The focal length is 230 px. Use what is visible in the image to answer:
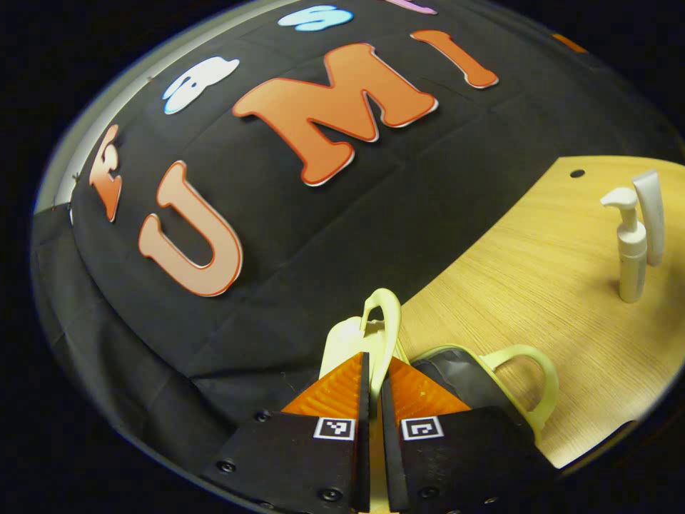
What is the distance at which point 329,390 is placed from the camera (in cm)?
9.1

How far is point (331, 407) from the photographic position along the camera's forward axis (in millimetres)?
76

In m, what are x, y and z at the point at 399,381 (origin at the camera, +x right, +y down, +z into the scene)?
(0.027, 0.072, 0.098)

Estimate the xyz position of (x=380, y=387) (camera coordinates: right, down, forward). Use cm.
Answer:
(1.7, 7.4, 9.6)

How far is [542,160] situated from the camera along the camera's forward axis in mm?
422

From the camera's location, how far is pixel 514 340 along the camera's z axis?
251 millimetres

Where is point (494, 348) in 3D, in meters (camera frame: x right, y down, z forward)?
(0.232, 0.164, 0.271)

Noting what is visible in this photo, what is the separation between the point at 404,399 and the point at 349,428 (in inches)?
1.38

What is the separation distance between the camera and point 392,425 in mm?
62

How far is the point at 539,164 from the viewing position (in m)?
0.43

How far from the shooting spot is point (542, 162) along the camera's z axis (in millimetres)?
425

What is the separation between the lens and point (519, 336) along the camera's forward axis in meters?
0.25

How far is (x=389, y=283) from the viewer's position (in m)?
0.50
